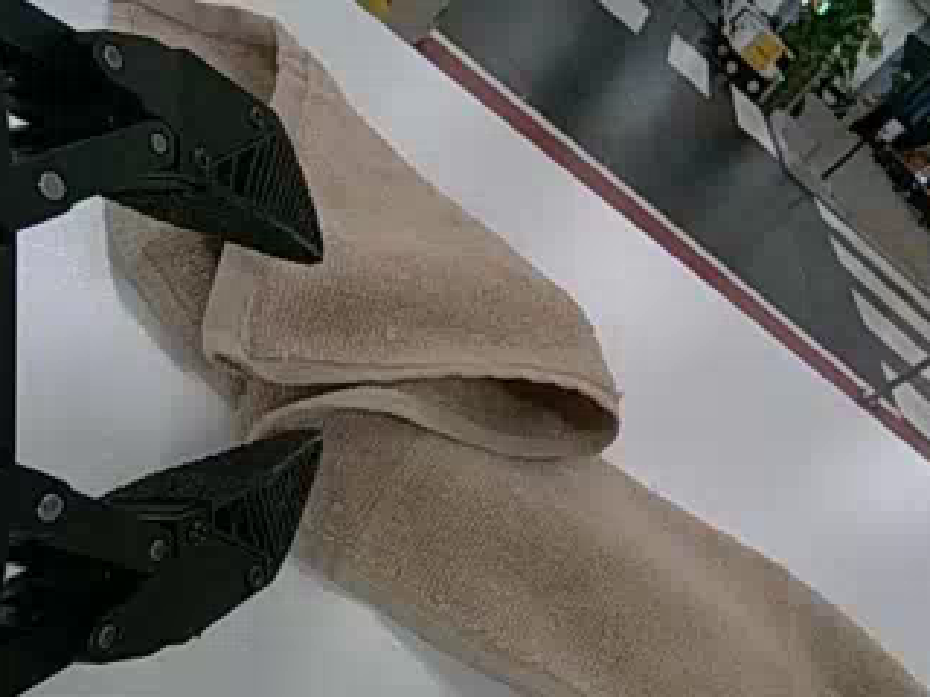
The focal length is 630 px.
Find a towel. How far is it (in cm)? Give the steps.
Location: (414, 347)
Edge pixels: (298, 550), (571, 303)
Size in pixels = √((571 − 298)² + (550 − 303)²) = 368 px
True size ≈ 14.6 cm
Distance = focal length × true size ÷ size in pixels = 630 × 14.6 ÷ 368 = 25.0 cm
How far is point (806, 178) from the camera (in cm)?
625.1
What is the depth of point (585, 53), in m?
4.343
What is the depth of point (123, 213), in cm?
23.2
